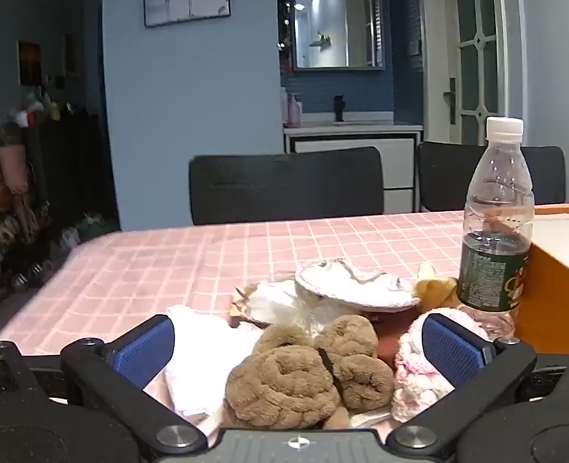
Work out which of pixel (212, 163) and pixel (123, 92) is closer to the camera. pixel (212, 163)
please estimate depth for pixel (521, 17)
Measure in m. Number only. 1.1
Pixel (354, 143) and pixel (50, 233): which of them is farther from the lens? pixel (50, 233)
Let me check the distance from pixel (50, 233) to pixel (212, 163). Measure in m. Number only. 2.5
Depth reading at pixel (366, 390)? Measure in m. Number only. 0.3
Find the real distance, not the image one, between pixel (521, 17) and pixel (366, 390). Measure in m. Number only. 1.4
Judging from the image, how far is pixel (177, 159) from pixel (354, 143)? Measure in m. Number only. 1.0
